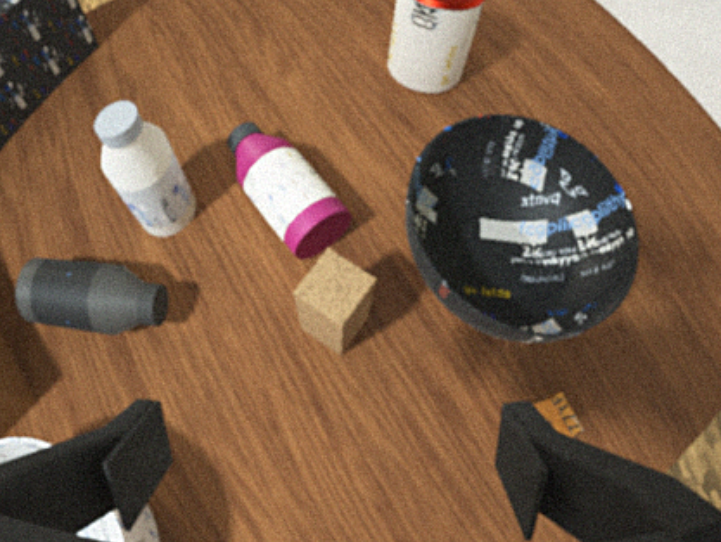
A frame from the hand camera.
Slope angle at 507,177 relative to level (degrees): 46
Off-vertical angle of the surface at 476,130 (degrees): 6
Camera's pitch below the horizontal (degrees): 67
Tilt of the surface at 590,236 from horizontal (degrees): 56
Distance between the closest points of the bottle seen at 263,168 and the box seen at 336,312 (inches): 1.2
